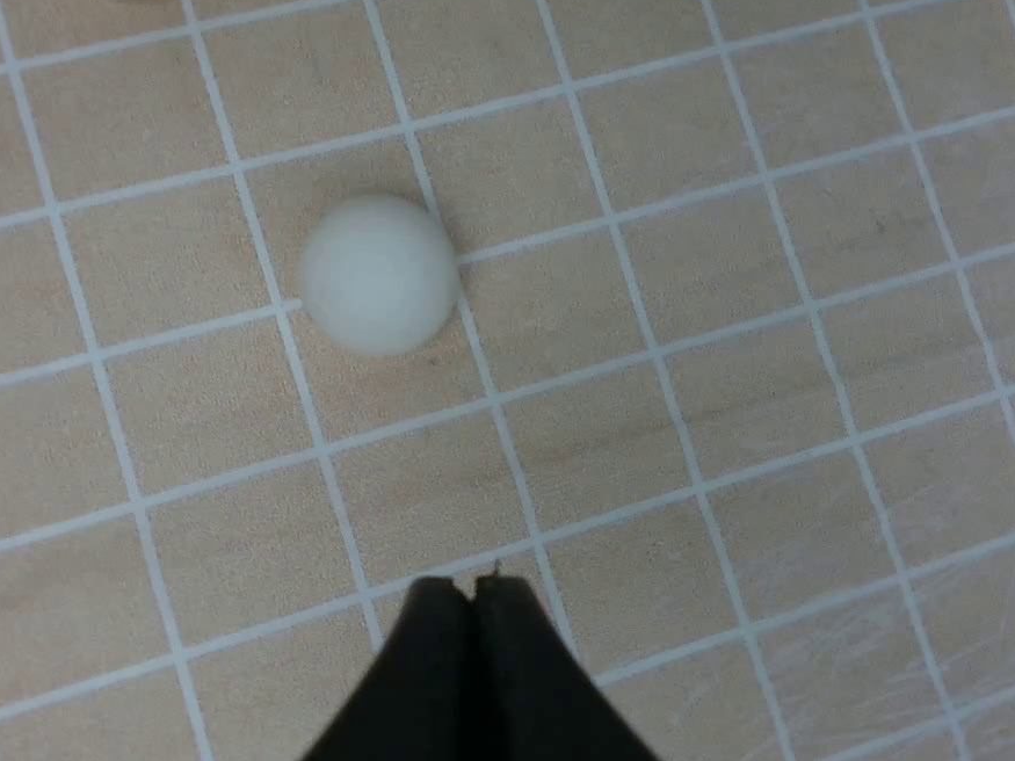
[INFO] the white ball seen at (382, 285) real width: 3.8 centimetres.
